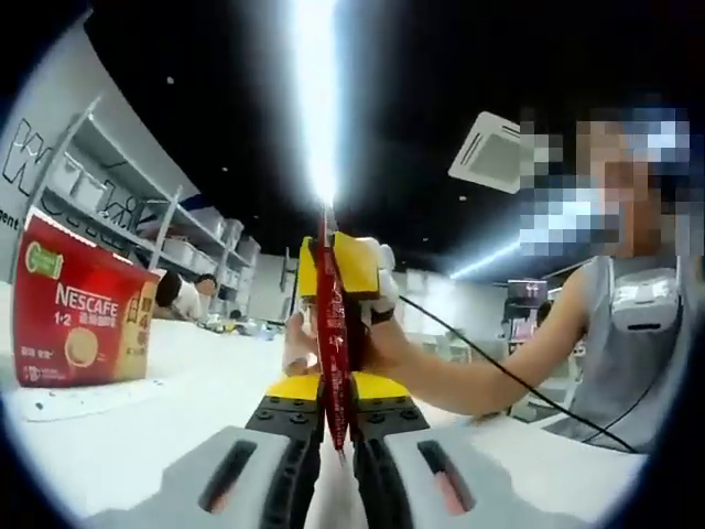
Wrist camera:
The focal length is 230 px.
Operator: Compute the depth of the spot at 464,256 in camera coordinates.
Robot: About 426.0 cm.
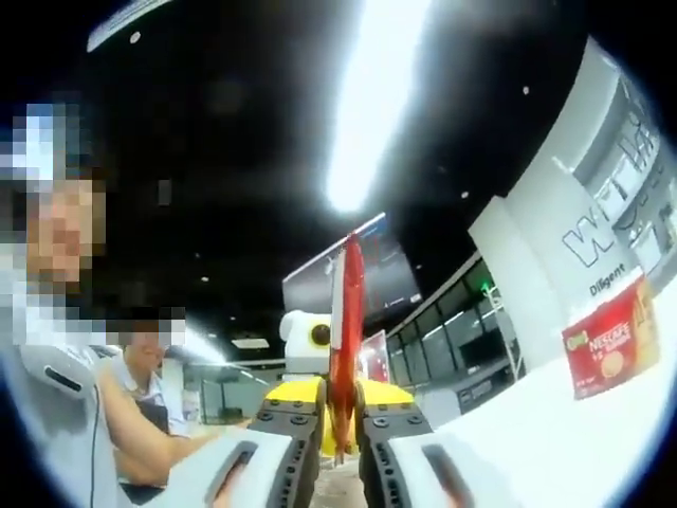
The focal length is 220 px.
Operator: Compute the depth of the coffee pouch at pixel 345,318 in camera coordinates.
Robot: About 9.3 cm.
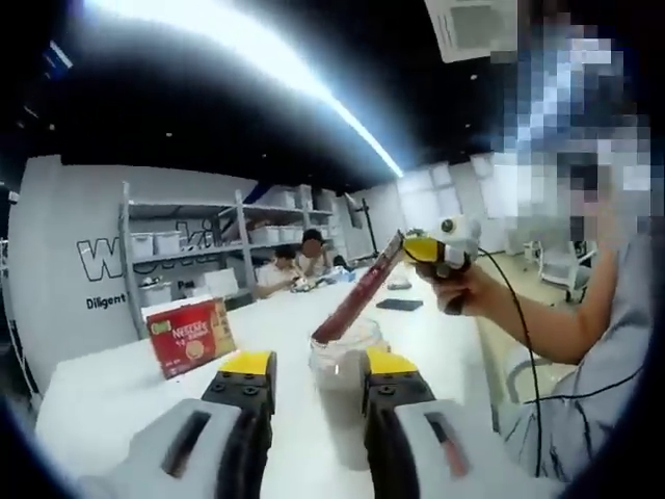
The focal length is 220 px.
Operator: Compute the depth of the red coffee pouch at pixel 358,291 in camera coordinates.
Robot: About 18.0 cm.
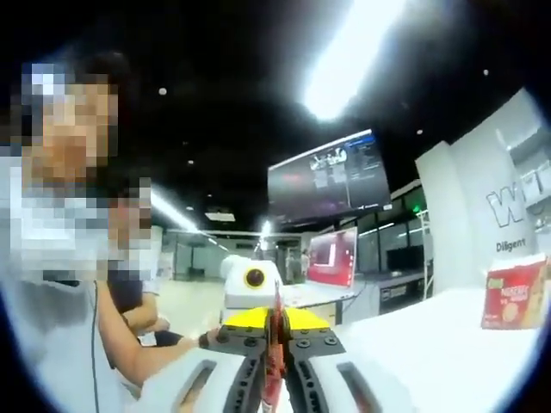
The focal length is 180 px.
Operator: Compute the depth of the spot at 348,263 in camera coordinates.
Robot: About 62.2 cm.
